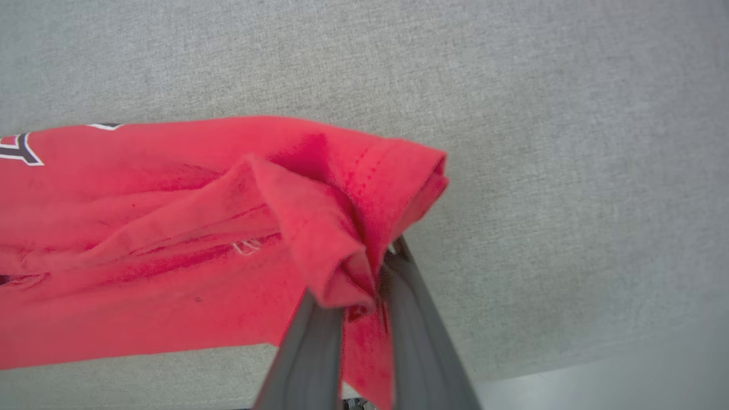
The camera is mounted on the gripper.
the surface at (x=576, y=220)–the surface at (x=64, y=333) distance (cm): 30
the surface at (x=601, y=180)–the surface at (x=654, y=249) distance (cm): 4
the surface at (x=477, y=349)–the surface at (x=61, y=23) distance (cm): 33
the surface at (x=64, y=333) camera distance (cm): 16
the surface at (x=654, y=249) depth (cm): 14
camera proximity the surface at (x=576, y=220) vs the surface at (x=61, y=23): surface at (x=576, y=220)
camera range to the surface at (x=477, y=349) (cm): 15
